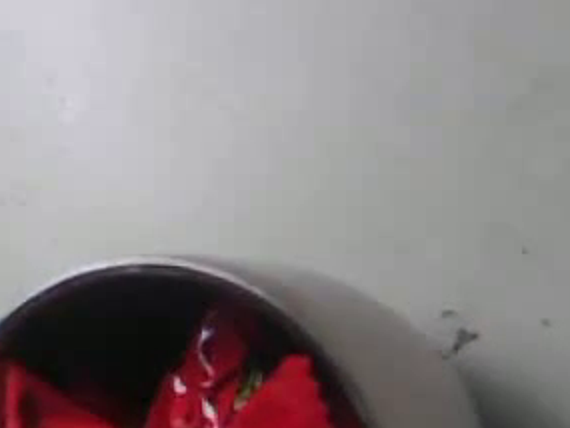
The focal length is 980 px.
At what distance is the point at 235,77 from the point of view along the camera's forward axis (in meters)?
0.214

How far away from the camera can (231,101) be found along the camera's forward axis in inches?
8.40

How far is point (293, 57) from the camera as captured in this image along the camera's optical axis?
0.690ft

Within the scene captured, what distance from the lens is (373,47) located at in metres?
0.205

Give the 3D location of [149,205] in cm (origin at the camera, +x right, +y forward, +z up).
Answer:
(-3.0, 21.5, 0.2)

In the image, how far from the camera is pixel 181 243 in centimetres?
21.1

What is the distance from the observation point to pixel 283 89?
0.210m

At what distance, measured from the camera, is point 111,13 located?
0.228 m

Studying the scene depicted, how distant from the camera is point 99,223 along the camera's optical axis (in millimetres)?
219

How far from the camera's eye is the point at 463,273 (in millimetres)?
191

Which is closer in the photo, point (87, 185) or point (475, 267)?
point (475, 267)

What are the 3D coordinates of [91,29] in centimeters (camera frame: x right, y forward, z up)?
(-4.5, 22.8, 4.3)

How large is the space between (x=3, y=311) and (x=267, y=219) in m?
0.068

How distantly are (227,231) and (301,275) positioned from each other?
2.0cm

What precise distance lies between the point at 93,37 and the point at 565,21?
0.101 m

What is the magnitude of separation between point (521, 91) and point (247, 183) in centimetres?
5.6

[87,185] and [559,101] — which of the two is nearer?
[559,101]

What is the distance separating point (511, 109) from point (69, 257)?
98 mm

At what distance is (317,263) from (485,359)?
0.037 metres

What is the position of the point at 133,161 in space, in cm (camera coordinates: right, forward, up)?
(-3.4, 21.9, 1.2)

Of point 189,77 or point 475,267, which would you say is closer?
point 475,267
